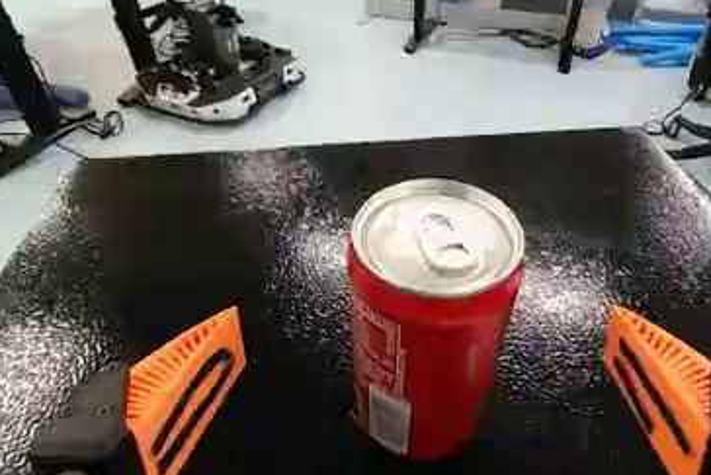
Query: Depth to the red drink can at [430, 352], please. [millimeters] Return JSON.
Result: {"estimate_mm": 146}
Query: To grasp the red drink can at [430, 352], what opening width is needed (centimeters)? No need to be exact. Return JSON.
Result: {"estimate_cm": 5}
